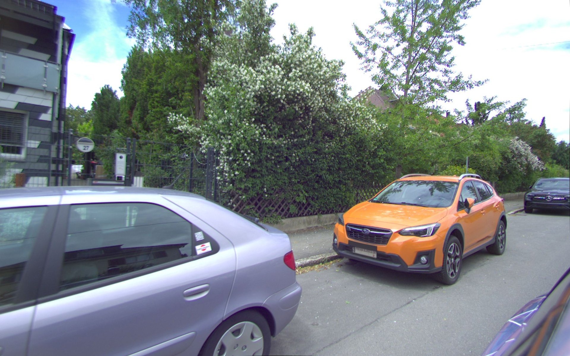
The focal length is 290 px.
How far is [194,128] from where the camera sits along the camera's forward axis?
786 centimetres

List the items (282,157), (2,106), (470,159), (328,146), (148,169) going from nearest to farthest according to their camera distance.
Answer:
(282,157) → (328,146) → (148,169) → (2,106) → (470,159)

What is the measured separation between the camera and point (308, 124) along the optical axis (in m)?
7.20

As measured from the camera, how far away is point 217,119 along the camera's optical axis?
6.68 metres

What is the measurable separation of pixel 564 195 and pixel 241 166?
1459 centimetres

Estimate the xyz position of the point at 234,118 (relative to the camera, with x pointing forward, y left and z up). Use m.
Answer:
(6.43, 1.03, 1.19)

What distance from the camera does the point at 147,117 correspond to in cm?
1050

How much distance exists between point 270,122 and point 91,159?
54.7 feet

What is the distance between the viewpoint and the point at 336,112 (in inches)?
315

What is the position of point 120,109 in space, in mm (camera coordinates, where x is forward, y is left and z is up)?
(13355, 7278, 2833)

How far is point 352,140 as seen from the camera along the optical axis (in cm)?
818

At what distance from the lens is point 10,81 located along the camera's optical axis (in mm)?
9474

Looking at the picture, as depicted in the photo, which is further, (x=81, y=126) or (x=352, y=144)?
(x=81, y=126)

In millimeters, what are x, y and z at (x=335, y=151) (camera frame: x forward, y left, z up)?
(7886, -1442, 588)

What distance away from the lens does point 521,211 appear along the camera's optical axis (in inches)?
542

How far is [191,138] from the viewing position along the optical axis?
8.32 metres

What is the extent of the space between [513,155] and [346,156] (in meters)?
15.6

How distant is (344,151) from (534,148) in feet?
59.0

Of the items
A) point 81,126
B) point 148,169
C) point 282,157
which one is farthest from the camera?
point 81,126

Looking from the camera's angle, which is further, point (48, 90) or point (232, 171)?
point (48, 90)

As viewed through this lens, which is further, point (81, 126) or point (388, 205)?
point (81, 126)

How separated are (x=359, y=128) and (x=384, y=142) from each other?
4.96 feet

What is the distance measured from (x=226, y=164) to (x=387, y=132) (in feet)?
18.8
